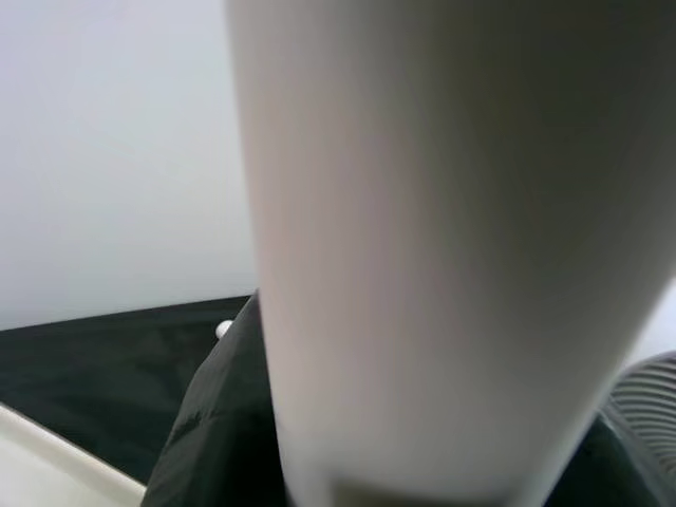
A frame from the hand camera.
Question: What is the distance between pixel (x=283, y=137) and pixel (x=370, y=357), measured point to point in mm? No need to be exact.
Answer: 31

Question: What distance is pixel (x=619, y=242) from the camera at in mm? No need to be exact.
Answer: 49

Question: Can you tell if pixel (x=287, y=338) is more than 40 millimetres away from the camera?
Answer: Yes

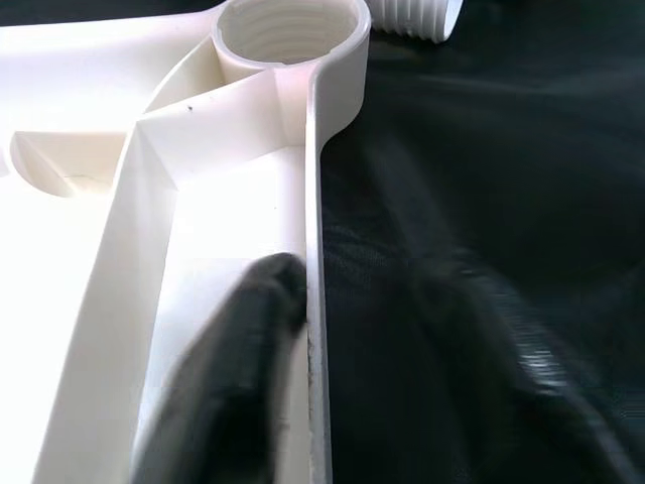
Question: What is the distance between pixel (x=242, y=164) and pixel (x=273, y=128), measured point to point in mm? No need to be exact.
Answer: 19

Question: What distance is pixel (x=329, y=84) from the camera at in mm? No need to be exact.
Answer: 127

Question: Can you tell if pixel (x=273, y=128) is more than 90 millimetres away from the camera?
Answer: Yes

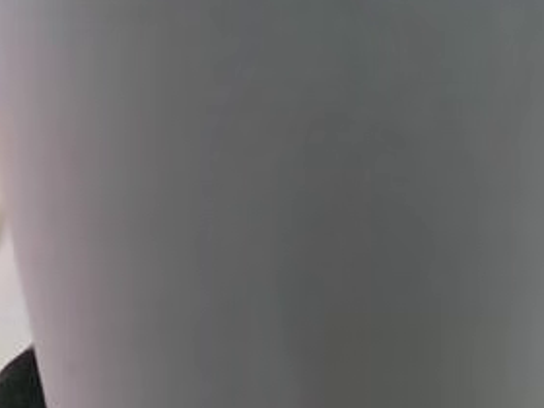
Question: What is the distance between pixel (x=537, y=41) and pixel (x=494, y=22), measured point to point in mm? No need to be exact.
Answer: 4

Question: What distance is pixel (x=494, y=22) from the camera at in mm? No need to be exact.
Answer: 51

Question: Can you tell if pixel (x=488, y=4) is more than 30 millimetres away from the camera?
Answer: Yes

